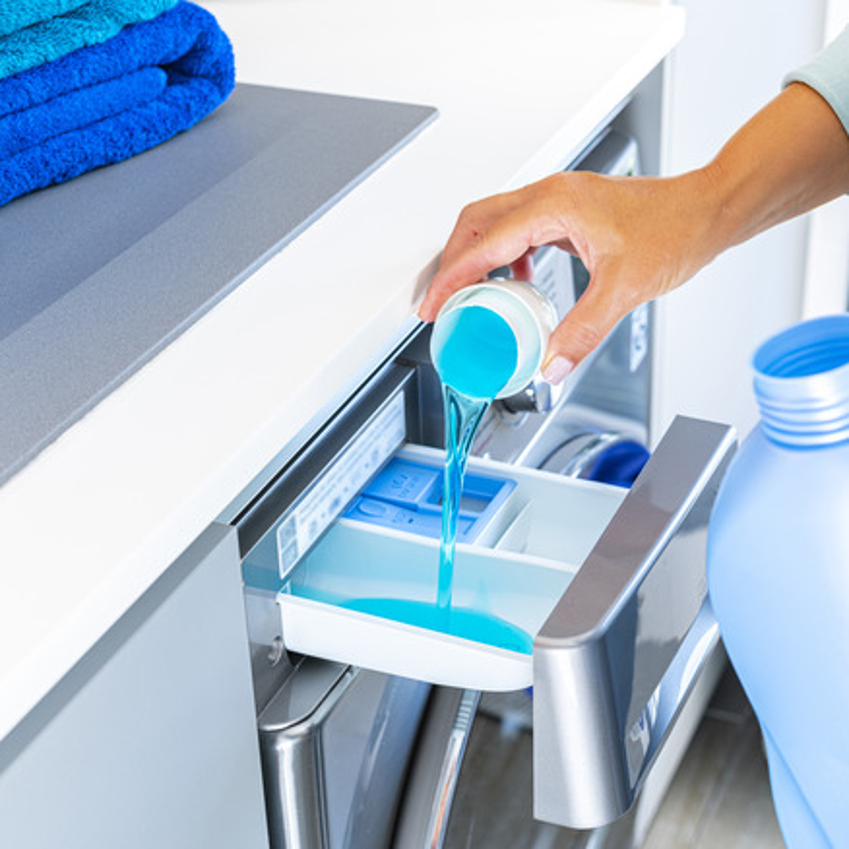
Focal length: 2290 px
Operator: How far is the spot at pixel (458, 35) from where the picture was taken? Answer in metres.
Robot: 1.409
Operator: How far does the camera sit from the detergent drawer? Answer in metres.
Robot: 1.058
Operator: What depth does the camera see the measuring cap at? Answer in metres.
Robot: 1.043
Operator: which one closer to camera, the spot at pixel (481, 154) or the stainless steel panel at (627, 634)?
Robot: stainless steel panel at (627, 634)
